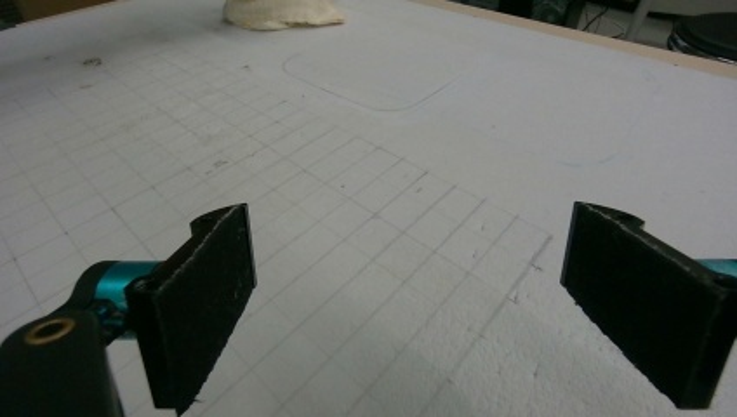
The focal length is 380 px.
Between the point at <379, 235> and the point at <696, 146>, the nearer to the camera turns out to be the point at <379, 235>.
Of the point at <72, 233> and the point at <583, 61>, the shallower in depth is the point at <72, 233>.
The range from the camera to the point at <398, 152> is 24.6 cm.
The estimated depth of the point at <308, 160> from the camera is 24.0 cm.
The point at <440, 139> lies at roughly 25.5 cm from the camera.
